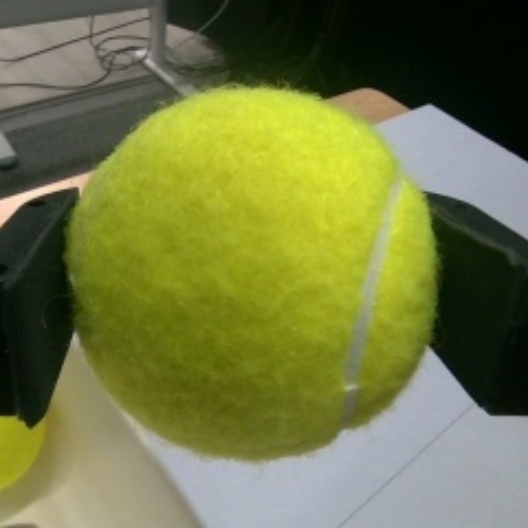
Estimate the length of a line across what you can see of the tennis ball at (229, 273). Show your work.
Physical size ≈ 6.8 cm
Edges: (69, 273), (436, 273)
Size in the image = 436 - 69 = 367 px
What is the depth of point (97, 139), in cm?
165.3
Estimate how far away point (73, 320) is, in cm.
9.7
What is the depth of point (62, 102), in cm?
180.2
